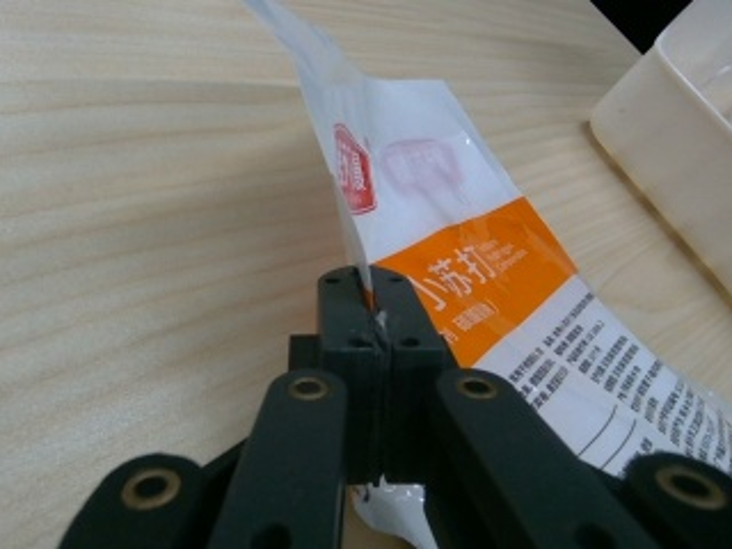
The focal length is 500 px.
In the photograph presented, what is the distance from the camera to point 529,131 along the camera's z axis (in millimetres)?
264

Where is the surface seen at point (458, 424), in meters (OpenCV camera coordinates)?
(0.012, 0.019, 0.065)

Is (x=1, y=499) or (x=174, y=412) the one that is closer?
(x=1, y=499)

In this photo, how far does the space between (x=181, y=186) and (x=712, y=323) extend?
250 millimetres

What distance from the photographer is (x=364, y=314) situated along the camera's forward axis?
9.1 cm

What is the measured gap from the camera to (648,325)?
8.56 inches

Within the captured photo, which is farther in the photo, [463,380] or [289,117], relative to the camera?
[289,117]

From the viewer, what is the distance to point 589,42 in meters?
0.425

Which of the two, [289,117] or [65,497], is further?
[289,117]

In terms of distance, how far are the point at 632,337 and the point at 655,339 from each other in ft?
0.102

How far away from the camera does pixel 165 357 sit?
102 mm

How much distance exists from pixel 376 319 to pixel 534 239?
12.7cm

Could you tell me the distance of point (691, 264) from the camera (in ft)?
0.906

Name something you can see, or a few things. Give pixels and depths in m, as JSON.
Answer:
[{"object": "packet", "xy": [476, 275], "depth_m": 0.168}, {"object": "tray", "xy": [714, 149], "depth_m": 0.248}]

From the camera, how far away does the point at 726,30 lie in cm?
31.6

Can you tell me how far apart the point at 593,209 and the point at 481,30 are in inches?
5.50

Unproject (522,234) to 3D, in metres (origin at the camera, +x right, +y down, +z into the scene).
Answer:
(0.059, -0.015, 0.196)

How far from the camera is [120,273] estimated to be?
0.348 feet
